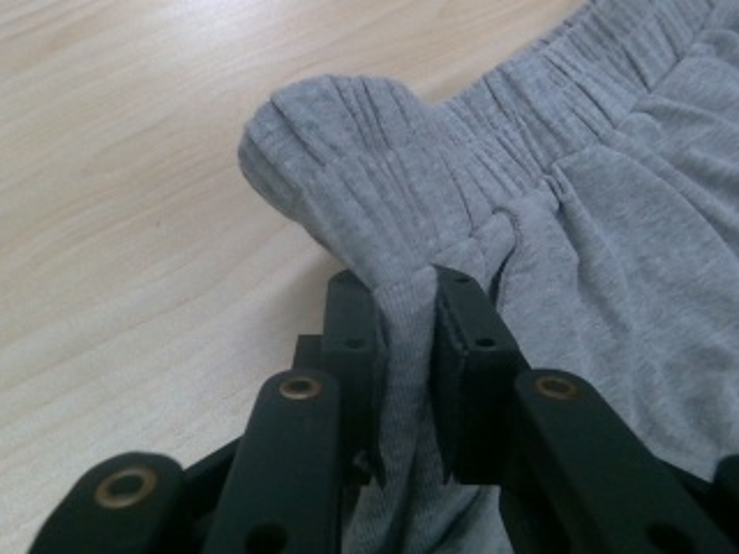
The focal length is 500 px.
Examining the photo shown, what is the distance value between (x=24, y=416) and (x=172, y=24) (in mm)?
162

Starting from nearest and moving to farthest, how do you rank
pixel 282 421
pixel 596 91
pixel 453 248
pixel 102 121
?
pixel 282 421 → pixel 453 248 → pixel 102 121 → pixel 596 91

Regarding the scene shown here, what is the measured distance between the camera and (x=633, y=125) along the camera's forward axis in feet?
0.688

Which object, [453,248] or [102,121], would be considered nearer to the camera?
[453,248]

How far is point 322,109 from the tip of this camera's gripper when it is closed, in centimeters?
5.5

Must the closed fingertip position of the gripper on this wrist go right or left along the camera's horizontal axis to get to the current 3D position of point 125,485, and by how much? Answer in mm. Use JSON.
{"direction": "left", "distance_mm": 33}

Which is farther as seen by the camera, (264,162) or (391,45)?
(391,45)

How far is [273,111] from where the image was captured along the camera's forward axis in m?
0.122

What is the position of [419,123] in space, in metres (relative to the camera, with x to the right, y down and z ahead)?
(0.016, -0.049, 0.161)

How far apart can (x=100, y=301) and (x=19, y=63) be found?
109 mm

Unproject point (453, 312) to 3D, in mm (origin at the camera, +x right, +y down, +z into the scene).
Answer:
(15, 6, 90)

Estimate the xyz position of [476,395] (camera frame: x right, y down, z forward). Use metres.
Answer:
(0.017, 0.019, 0.080)

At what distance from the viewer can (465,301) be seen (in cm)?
9.4

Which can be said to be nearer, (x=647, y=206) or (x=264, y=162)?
(x=264, y=162)

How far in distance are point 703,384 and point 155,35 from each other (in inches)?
9.68

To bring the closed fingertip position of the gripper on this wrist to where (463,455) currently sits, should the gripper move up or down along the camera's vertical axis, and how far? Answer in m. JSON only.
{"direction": "down", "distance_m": 0.022}

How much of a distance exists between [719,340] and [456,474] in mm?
146

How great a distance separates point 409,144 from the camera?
0.509 ft

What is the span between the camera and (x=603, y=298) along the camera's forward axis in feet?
0.593

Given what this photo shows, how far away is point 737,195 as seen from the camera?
20.4 cm

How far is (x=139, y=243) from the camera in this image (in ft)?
0.557

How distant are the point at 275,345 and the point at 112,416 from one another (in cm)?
5.4

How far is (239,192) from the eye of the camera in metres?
0.182

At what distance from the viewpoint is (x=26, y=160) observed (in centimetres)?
17.5

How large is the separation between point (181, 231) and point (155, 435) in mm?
68

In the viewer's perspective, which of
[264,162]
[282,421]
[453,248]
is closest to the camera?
[282,421]

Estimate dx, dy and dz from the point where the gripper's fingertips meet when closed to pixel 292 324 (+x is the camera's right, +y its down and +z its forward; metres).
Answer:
(-0.031, 0.008, 0.053)
